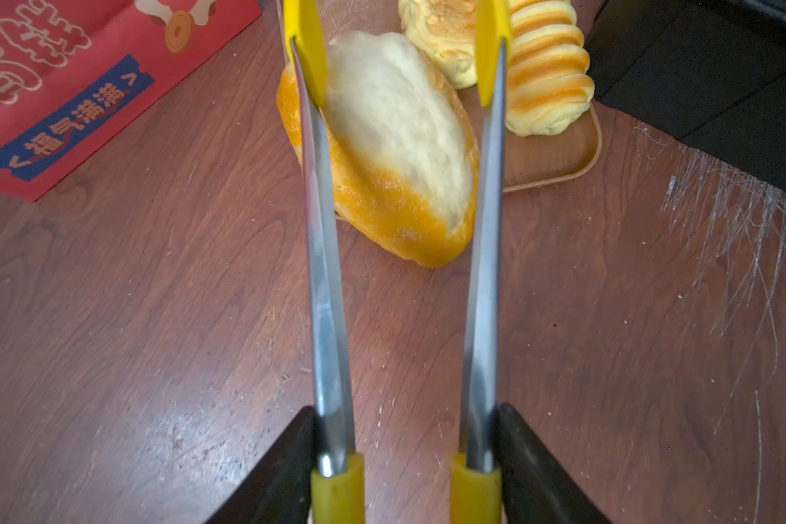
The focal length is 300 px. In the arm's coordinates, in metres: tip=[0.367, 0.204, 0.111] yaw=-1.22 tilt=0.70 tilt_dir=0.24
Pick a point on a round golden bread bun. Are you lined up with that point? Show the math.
Round golden bread bun: at (404, 153)
Where the gripper would land if lowered vertically: (397, 376)
Offset right in the picture ≈ -0.003 m
Offset up in the picture ≈ 0.100 m
Picture right, in the arm's axes = (cos(yaw), sin(yaw)) = (cos(-1.22), sin(-1.22)) = (0.344, -0.939)
Picture up, in the arm's axes = (-sin(yaw), cos(yaw)) = (0.939, 0.344)
Move = offset right * picture right + offset up * picture up = -0.003 * (0.344, -0.939) + 0.100 * (0.939, 0.344) = (0.093, 0.037) m
Target = tip + move = (0.367, 0.204) + (0.093, 0.037) = (0.460, 0.241) m
Length of the move = sqrt(0.093^2 + 0.037^2) = 0.100 m
Lined up (within 0.02 m)? 0.100 >= 0.02, so no
